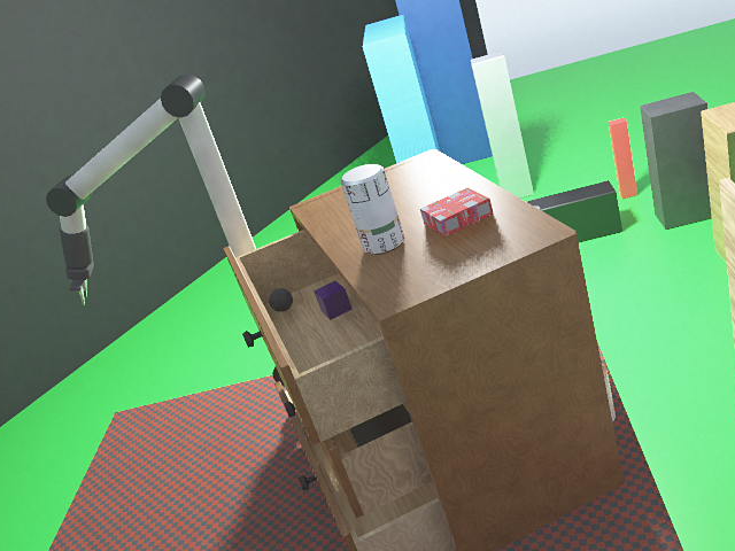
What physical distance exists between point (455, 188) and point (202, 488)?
2.575ft

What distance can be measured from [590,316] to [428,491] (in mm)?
451

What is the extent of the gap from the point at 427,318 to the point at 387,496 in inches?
11.62

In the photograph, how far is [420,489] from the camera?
54.94 inches

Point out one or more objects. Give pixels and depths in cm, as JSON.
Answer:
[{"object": "box", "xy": [456, 211], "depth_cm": 118.8}, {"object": "cube", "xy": [333, 300], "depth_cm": 136.9}, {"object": "ball", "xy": [280, 300], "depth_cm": 143.1}, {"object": "can", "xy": [372, 209], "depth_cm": 116.3}]

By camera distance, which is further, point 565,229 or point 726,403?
point 726,403

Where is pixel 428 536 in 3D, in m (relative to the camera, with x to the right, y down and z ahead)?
(0.094, 0.400, 1.229)

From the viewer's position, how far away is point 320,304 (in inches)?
54.81

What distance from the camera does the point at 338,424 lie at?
1.10 metres

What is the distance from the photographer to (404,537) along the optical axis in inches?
47.79

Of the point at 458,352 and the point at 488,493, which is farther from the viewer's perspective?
the point at 488,493

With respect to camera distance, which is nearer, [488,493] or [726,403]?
[488,493]

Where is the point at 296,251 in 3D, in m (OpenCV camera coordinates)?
(-0.129, -0.043, 1.485)

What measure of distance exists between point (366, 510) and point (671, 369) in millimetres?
1718

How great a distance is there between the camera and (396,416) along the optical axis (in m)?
1.33

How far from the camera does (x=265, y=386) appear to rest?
1.86 metres

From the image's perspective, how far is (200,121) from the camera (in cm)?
142.1

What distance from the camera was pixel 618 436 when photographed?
1387mm
